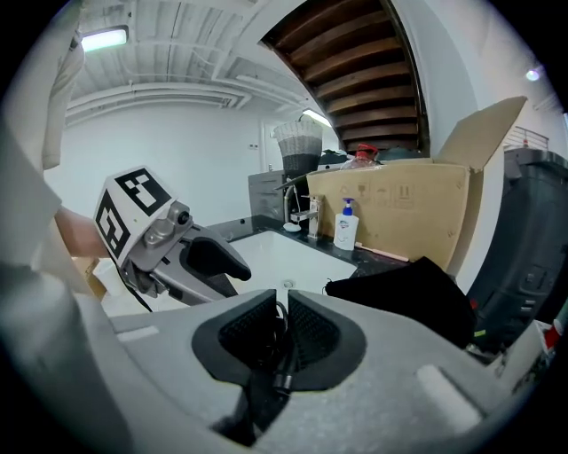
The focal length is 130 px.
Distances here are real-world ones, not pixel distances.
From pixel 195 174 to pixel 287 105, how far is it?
2.205 metres

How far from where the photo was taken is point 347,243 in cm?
41.2

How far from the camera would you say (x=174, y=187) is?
1732 millimetres

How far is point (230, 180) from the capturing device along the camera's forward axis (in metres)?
2.305

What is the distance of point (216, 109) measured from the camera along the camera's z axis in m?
1.791

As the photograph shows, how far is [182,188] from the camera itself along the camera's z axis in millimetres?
1817

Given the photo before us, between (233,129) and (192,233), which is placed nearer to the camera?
(192,233)

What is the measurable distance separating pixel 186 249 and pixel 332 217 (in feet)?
1.559

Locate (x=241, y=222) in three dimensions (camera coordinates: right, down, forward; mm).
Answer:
(-245, -12, 795)

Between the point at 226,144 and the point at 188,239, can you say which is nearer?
the point at 188,239

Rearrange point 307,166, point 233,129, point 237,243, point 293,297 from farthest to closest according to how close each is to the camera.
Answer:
point 233,129 > point 307,166 > point 237,243 > point 293,297

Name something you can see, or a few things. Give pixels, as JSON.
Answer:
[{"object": "black cloth bag", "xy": [410, 288]}]

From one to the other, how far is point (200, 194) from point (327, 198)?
220.9 centimetres

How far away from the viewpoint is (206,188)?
206.8cm

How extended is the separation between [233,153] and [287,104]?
58.58 inches

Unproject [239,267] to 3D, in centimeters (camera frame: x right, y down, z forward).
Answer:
(-6.2, 6.2, 18.4)

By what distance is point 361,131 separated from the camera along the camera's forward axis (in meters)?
1.652

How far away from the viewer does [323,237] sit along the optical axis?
533 millimetres
